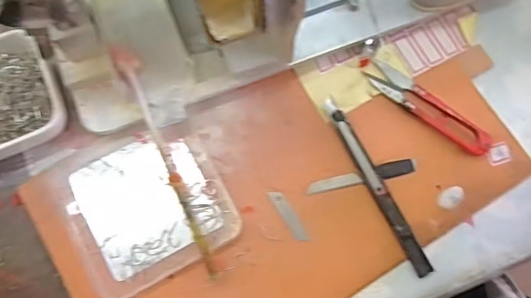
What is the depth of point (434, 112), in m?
0.337
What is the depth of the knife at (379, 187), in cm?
33.0
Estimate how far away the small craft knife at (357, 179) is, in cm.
33.5
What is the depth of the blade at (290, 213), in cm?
33.0
